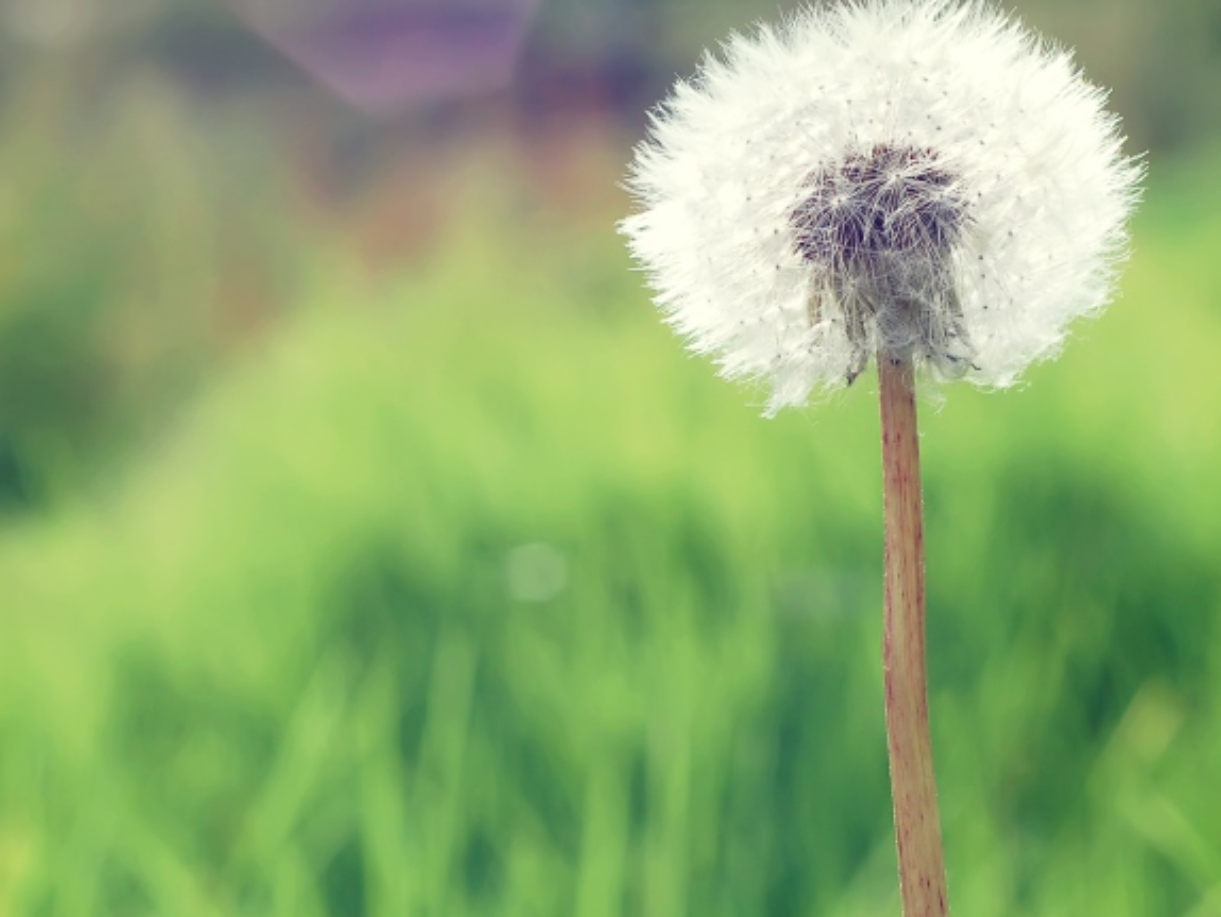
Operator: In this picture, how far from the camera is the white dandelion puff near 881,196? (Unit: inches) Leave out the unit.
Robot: 6.8
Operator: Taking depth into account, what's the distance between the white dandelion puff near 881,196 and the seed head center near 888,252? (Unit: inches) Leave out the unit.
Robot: 0.2
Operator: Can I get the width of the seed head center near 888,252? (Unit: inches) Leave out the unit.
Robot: 0.5
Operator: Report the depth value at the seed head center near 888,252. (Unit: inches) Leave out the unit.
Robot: 6.7
